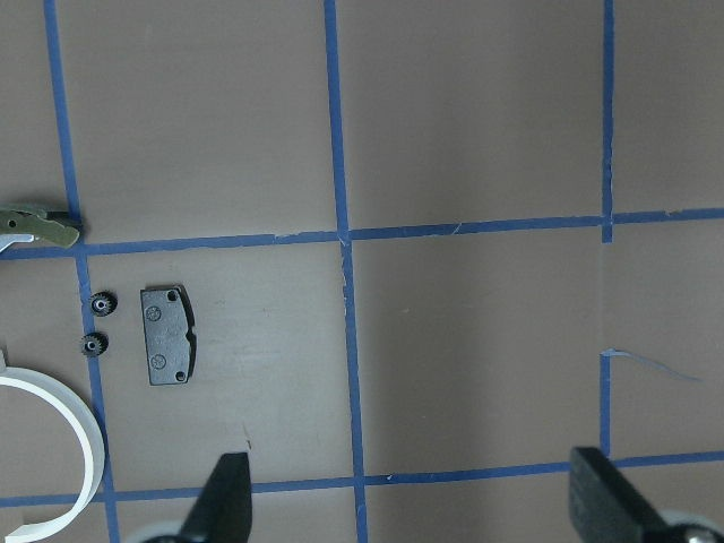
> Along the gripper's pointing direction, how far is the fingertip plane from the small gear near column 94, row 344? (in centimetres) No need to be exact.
32 cm
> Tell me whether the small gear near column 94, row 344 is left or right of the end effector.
left
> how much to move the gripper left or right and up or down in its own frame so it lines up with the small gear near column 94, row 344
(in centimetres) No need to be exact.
left by 26 cm, then down by 4 cm
